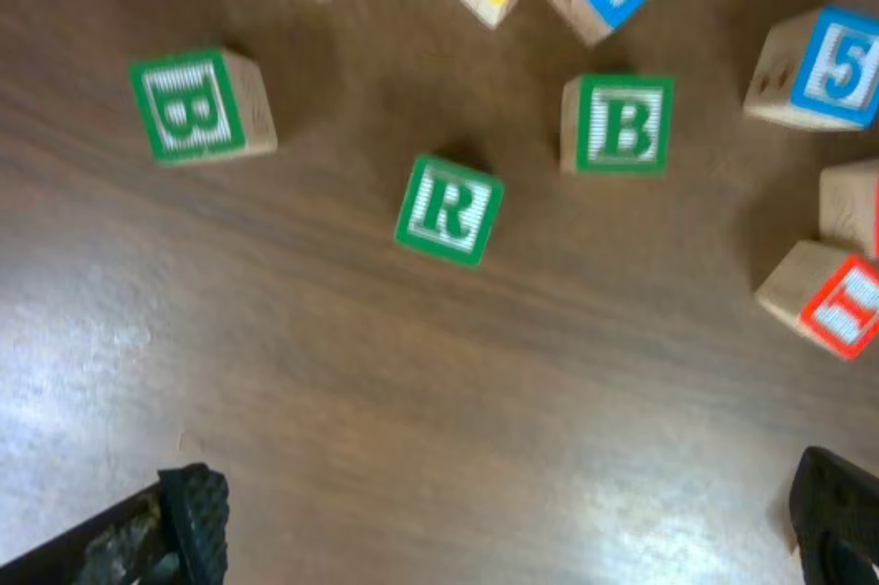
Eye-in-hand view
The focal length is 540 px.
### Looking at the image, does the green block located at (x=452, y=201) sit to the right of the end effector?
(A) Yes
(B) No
B

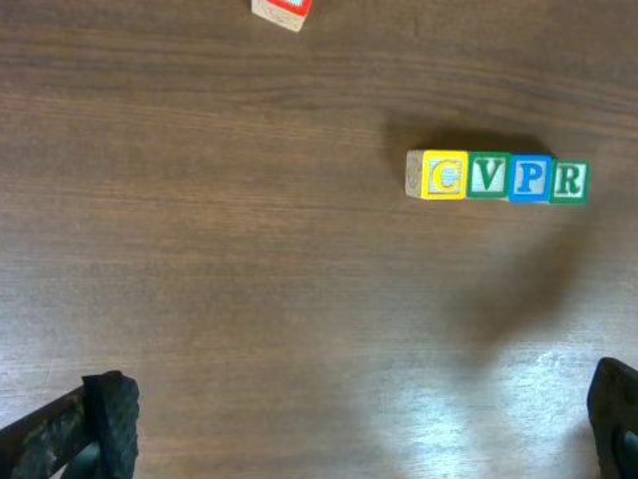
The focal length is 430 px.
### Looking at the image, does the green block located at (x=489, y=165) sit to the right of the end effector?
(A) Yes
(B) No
A

